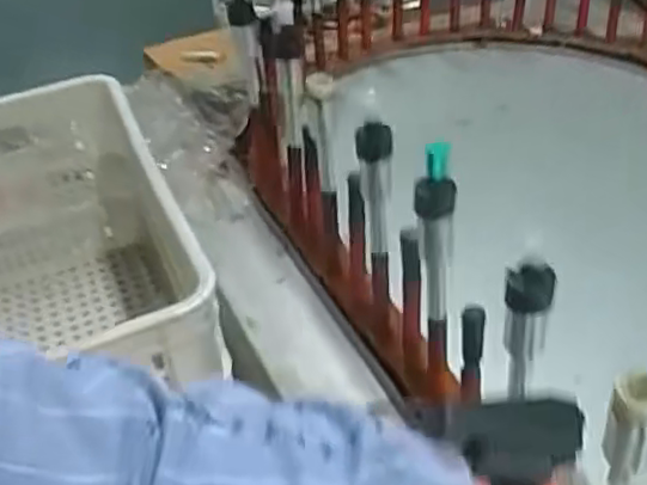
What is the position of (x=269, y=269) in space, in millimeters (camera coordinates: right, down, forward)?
(-60, 30, 876)

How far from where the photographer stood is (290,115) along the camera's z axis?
0.875 meters

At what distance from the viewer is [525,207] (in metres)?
1.141

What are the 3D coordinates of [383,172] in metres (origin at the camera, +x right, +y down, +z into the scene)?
(0.050, -0.058, 0.647)

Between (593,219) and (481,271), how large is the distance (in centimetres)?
17.6

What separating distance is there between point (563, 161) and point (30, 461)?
38.55 inches

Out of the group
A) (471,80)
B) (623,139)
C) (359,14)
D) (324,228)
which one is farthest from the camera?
(359,14)

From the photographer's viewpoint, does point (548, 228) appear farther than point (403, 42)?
No

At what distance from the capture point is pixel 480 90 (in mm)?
1190

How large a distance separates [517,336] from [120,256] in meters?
0.815

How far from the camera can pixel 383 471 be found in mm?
330

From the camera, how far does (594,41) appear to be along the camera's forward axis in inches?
47.95

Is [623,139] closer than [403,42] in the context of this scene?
Yes

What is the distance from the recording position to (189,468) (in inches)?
12.42

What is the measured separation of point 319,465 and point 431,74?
97.5 cm

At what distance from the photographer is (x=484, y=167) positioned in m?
1.147

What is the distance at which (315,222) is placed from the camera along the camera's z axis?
3.209 ft

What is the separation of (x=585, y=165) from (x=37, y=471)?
977 mm

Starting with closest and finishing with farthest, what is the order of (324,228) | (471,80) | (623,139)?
(324,228), (623,139), (471,80)

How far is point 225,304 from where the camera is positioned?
0.831m

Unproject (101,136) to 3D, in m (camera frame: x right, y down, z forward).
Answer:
(-0.313, -0.149, 1.107)

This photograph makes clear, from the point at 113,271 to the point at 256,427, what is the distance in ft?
2.947

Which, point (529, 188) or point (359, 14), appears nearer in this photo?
point (529, 188)
